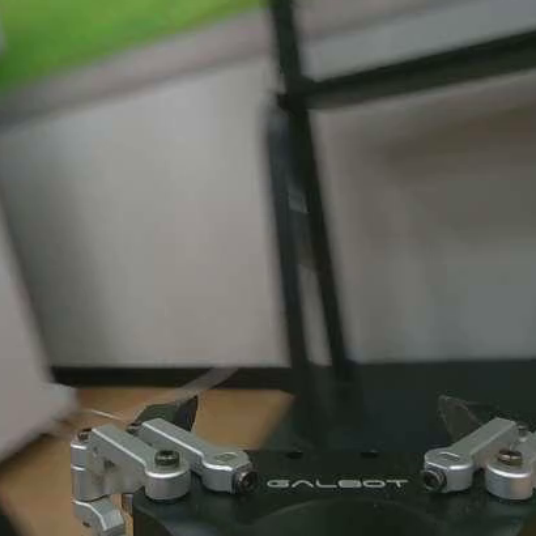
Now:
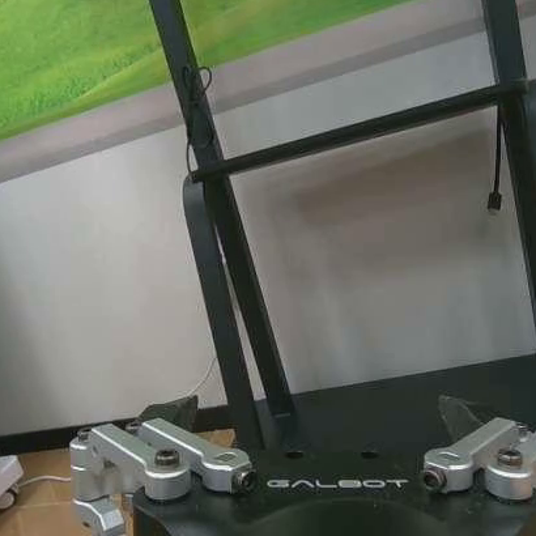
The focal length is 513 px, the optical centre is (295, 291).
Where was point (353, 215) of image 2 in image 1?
[451, 170]
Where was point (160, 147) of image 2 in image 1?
[248, 81]
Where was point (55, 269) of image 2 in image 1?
[128, 203]
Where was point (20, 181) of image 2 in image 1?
[102, 107]
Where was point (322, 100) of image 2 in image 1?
[433, 33]
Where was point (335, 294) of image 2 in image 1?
[418, 259]
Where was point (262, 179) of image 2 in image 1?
[354, 122]
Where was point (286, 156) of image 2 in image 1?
[389, 78]
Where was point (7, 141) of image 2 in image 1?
[94, 64]
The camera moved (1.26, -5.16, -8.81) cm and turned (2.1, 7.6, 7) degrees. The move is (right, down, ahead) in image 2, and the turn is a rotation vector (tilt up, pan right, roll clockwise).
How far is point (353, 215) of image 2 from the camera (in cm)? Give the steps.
In image 1: (451, 170)
Lens distortion: small
Without the rotation = (451, 170) rotated by (-2.1, -7.6, -7) degrees = (364, 179)
Disparity in y = 179 - 215 = -36 px
Pixels from centre = 179 - 291 = -112 px
Depth = (focal length · move down - pixels from centre · move ahead) / disparity = (513 · (-5.16) - (-112) · (-8.81)) / (-36) = (-2647.08 - 986.72) / (-36) = -3633.8 / (-36) = 100.9 cm
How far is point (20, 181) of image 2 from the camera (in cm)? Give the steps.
In image 1: (102, 107)
Lens distortion: small
Without the rotation = (102, 107) rotated by (-2.1, -7.6, -7) degrees = (1, 147)
Disparity in y = 147 - 181 = -34 px
Pixels from centre = 147 - 291 = -144 px
Depth = (focal length · move down - pixels from centre · move ahead) / disparity = (513 · (-5.16) - (-144) · (-8.81)) / (-34) = (-2647.08 - 1268.64) / (-34) = -3915.72 / (-34) = 115.2 cm
